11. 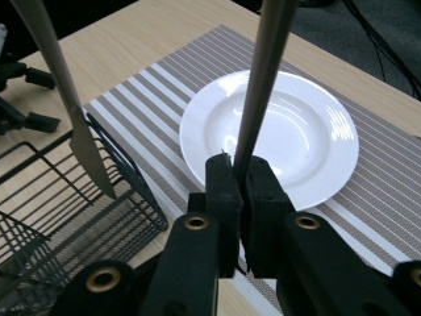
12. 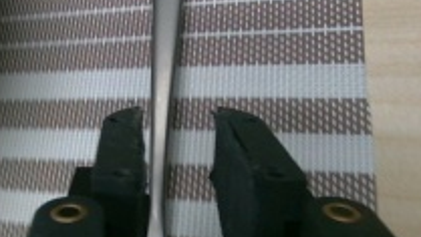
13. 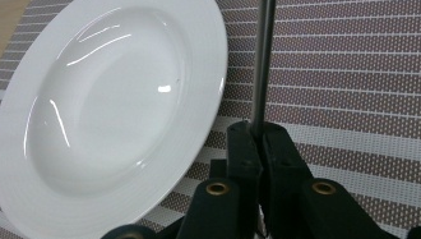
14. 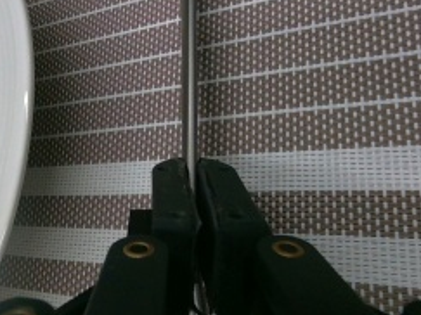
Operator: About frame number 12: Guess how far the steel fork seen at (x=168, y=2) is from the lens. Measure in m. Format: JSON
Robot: {"result_m": 0.158}
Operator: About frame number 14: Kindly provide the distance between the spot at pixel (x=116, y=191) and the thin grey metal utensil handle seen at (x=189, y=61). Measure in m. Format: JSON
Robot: {"result_m": 0.049}
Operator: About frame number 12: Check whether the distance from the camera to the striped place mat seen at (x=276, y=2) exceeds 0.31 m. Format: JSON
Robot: {"result": false}
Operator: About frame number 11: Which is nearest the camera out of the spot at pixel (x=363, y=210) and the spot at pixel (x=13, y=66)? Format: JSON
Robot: {"result": "spot at pixel (x=363, y=210)"}
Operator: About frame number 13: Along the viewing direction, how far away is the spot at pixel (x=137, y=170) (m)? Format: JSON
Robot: {"result_m": 0.178}
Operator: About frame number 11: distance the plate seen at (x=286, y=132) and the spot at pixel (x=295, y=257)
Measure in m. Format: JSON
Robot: {"result_m": 0.326}
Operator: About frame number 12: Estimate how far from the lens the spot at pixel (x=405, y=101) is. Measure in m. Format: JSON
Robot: {"result_m": 0.138}
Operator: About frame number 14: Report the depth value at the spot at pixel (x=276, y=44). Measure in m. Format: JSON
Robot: {"result_m": 0.119}
